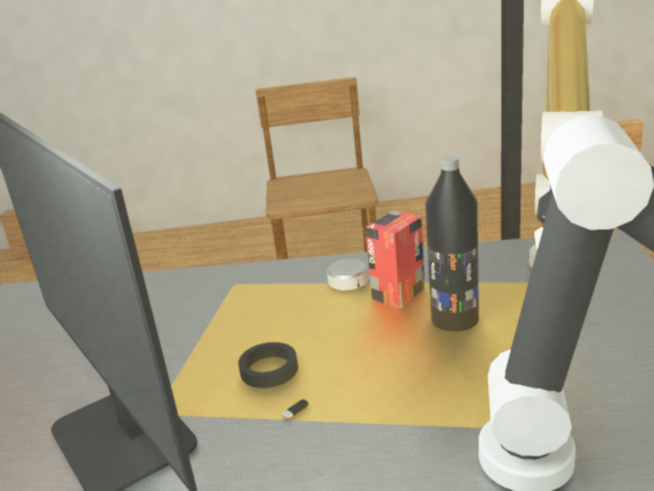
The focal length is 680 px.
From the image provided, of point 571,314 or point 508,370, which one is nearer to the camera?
point 571,314

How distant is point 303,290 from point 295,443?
0.46 meters

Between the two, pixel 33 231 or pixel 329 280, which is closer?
pixel 33 231

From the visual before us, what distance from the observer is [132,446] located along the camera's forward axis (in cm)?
102.2

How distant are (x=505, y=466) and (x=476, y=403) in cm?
17.3

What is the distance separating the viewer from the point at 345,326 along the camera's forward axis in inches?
50.22

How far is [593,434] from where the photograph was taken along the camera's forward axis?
95.6 cm

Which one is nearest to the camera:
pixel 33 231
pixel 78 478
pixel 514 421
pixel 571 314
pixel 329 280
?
pixel 571 314

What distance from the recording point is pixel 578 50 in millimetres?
1139

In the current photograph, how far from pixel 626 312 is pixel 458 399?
1.287ft

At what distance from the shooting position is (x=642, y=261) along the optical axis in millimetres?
1378

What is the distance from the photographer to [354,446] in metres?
0.98

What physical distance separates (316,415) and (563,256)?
0.48 m

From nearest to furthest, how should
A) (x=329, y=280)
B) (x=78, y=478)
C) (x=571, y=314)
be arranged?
(x=571, y=314) → (x=78, y=478) → (x=329, y=280)

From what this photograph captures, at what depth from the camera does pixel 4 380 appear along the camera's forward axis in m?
1.24

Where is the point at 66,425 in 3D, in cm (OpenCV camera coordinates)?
(-41.5, 28.6, 108.5)

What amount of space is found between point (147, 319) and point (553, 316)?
45.2 cm

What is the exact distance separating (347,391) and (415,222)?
364 mm

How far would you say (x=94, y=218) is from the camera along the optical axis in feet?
2.33

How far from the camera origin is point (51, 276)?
3.514 ft

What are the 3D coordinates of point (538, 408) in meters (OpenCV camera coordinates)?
(0.255, 0.197, 0.822)

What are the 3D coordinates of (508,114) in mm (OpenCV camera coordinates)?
(628, -453, 2352)
